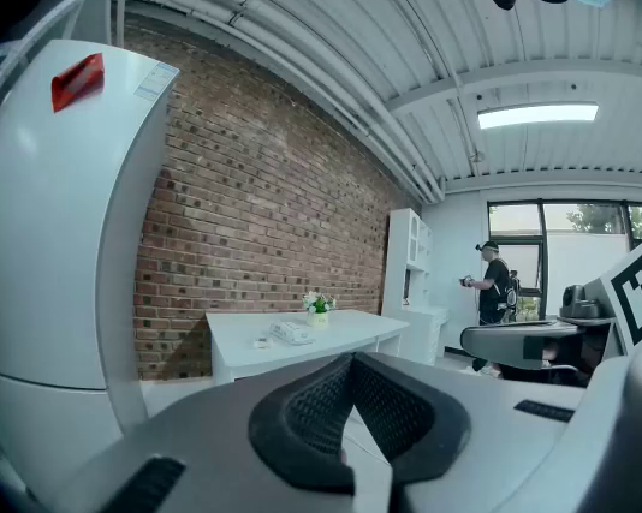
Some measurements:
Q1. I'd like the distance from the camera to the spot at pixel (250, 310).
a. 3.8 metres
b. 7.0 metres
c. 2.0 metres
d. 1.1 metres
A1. d

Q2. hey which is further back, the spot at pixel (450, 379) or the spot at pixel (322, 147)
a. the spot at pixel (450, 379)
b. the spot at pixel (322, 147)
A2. b

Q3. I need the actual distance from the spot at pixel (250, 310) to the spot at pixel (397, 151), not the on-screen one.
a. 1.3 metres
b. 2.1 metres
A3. b

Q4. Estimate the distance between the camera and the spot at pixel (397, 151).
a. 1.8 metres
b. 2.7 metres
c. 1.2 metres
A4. a

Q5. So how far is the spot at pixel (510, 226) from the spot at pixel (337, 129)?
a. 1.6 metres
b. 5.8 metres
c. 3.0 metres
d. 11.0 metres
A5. c

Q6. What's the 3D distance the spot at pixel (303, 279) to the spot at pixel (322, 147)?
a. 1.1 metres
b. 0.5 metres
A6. a

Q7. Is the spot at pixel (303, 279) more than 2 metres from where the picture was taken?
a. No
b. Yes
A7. a

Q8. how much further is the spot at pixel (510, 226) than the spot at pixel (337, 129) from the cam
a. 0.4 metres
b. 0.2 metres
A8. a

